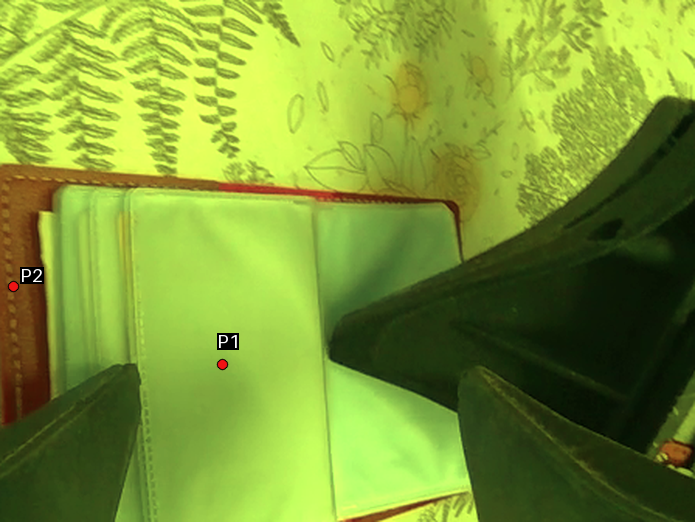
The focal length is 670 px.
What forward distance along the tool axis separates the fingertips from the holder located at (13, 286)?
1.4 centimetres
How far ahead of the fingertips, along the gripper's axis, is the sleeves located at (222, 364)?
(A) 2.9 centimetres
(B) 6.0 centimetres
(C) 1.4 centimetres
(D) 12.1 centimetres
C
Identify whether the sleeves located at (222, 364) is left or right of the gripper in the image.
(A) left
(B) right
A
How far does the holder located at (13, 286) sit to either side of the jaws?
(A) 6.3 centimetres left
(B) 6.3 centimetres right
A
